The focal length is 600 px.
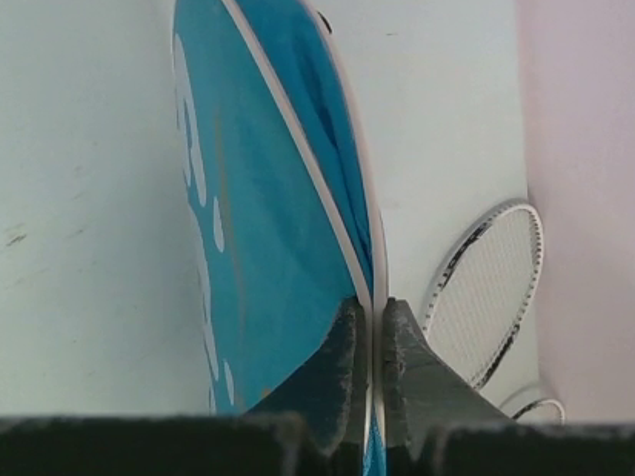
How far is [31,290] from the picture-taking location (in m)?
0.325

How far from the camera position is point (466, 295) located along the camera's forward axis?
0.611m

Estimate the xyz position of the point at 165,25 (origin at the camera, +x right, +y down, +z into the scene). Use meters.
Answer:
(-0.080, -0.114, 0.333)

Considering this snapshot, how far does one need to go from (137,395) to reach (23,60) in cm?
20.1

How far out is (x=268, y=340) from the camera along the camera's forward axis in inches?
7.04

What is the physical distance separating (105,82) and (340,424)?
0.944 feet

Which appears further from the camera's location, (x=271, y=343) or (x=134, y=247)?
(x=134, y=247)

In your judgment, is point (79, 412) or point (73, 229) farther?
point (79, 412)

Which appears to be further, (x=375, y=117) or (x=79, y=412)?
(x=375, y=117)

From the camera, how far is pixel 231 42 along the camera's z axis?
17.5 centimetres

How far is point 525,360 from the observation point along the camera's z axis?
76.1 cm

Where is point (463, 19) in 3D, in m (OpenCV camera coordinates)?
(0.124, -0.185, 0.497)

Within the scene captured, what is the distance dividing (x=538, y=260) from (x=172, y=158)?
49.4 centimetres

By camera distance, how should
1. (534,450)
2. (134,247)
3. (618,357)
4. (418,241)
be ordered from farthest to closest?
(618,357) > (418,241) > (134,247) > (534,450)

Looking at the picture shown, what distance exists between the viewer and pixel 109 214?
340 mm

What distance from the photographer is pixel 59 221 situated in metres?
0.324

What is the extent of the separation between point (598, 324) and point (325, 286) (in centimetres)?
64.5

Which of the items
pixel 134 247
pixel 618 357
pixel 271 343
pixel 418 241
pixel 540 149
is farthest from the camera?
pixel 618 357

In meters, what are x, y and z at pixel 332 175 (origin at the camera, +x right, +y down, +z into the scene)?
(0.004, -0.015, 0.142)

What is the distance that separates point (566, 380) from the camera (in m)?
0.785

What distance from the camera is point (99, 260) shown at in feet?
1.126

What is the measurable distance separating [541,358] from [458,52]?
478mm

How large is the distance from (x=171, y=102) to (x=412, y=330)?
0.267m
